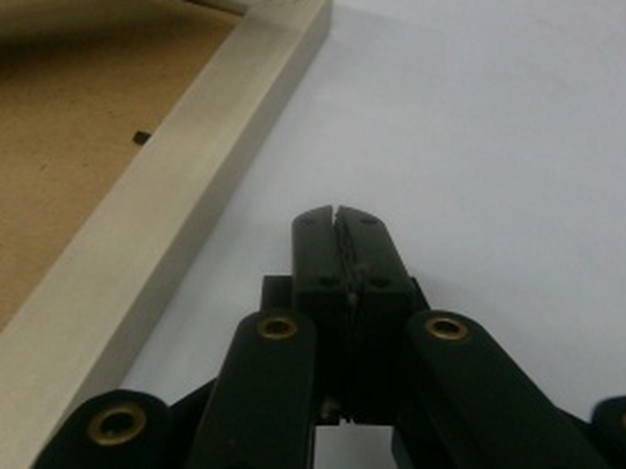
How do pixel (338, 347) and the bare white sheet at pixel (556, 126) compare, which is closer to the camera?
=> pixel (338, 347)
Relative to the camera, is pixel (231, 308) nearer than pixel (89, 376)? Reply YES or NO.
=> NO
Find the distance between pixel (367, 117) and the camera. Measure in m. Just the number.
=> 0.171
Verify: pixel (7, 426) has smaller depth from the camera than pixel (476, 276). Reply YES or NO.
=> YES
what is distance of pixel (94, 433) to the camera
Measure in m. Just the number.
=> 0.055
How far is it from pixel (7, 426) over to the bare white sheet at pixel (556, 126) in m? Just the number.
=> 0.183
